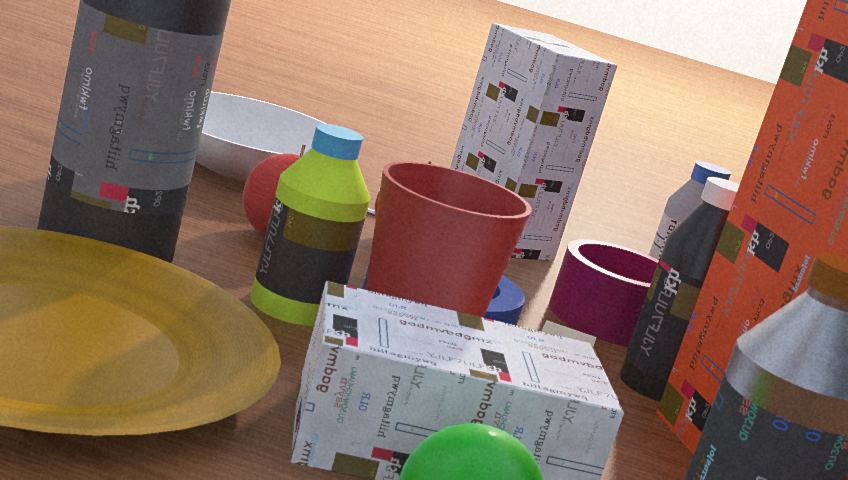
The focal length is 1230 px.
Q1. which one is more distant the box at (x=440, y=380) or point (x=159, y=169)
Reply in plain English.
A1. Checking the box at (x=440, y=380) against point (x=159, y=169), the farther from the camera turns out to be point (x=159, y=169).

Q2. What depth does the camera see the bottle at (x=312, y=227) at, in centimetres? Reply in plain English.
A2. Along the camera's viewing axis, the bottle at (x=312, y=227) is 74.5 cm out.

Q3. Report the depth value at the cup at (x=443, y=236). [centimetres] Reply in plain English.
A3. Seen from the camera, the cup at (x=443, y=236) lies at a depth of 68.8 cm.

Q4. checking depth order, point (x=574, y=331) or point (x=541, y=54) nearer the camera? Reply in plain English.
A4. Comparing point (x=574, y=331) and point (x=541, y=54), the smaller distance from the camera belongs to point (x=574, y=331).

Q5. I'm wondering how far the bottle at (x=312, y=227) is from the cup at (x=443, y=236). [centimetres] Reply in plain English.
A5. The Euclidean distance from the cup at (x=443, y=236) to the bottle at (x=312, y=227) measures 9.7 cm.

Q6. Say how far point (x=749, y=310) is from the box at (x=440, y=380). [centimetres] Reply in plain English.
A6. The distance from point (x=749, y=310) to the box at (x=440, y=380) is 21.8 cm.

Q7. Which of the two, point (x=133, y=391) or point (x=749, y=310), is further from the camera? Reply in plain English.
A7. Of the two, point (x=133, y=391) and point (x=749, y=310), the farther is point (x=749, y=310).

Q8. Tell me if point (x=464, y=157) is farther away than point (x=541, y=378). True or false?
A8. true

